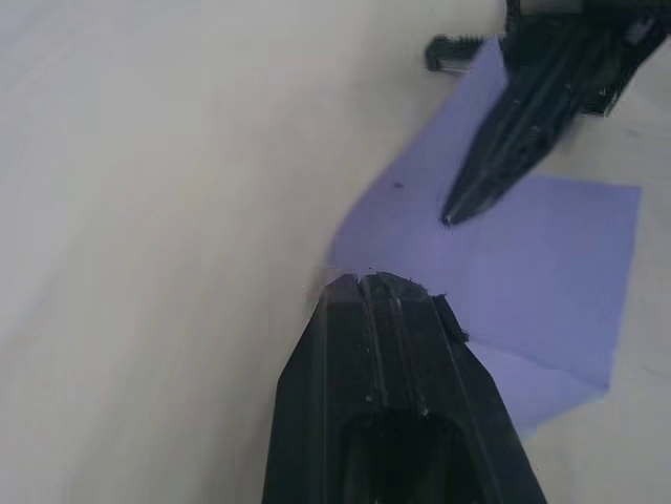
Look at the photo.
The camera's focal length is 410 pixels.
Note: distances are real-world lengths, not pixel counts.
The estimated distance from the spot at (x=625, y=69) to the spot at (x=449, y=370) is 12 cm.
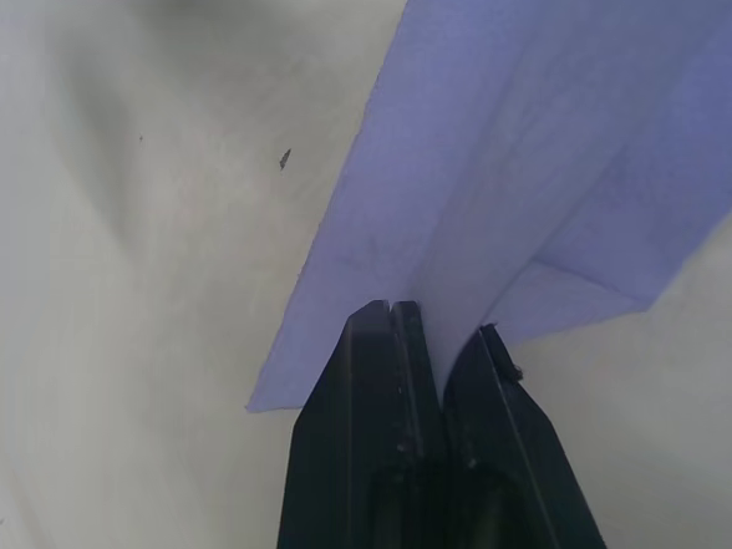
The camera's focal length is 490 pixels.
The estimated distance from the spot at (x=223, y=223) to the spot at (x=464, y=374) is 13 cm.
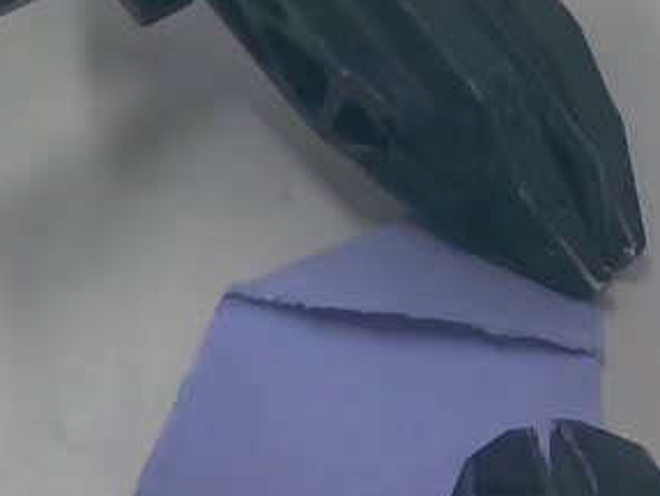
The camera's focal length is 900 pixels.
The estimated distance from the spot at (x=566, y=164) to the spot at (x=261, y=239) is 4 cm.
